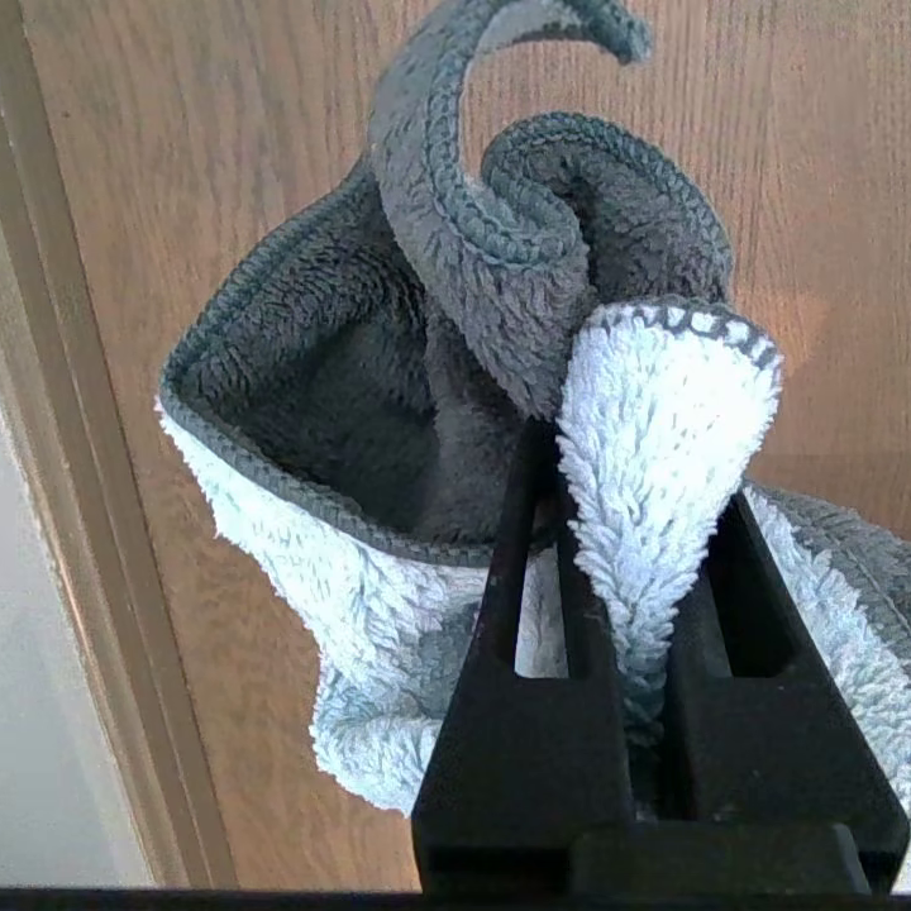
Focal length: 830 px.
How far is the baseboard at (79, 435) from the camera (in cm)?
50.4
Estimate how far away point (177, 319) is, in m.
0.49
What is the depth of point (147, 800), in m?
0.63
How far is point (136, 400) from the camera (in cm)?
51.2
